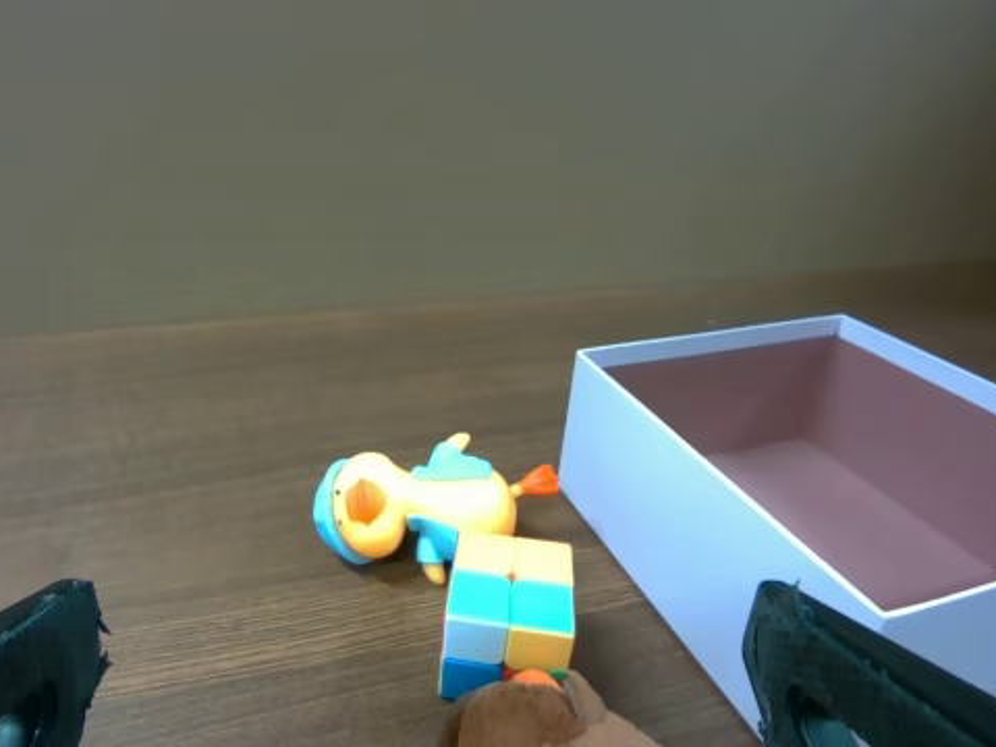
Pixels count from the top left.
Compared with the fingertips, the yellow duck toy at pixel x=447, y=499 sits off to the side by 1 centimeter right.
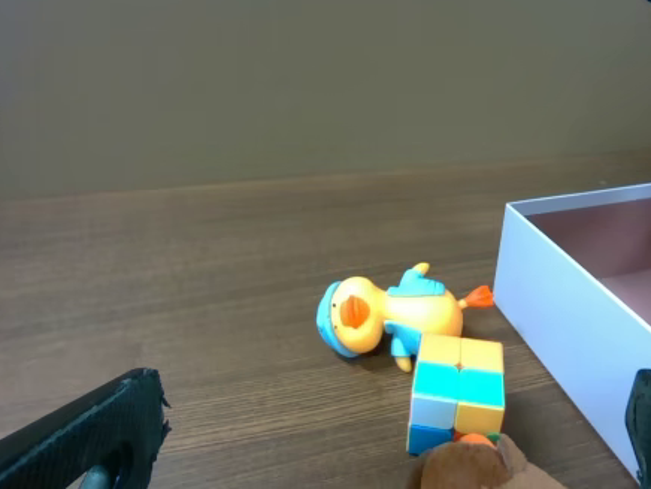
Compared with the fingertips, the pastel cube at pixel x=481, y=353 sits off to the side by 5 centimeters right.
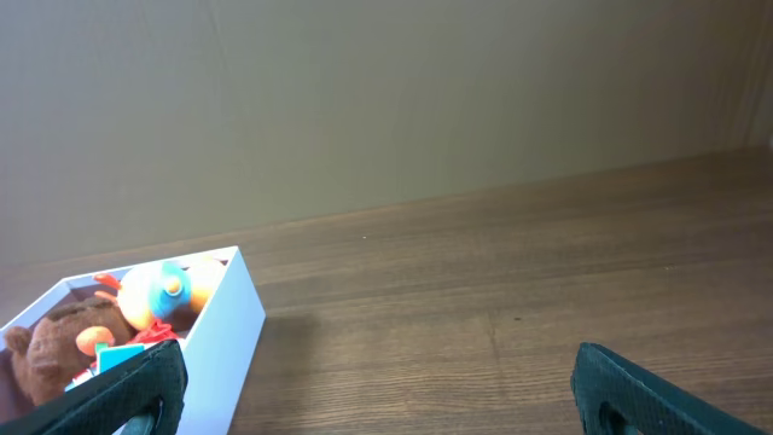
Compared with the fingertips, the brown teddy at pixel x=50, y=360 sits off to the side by 25 centimeters left.
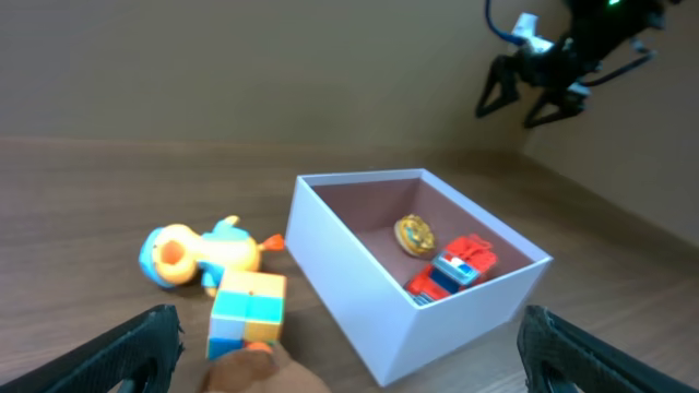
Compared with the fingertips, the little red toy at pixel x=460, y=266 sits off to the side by 10 centimeters right.
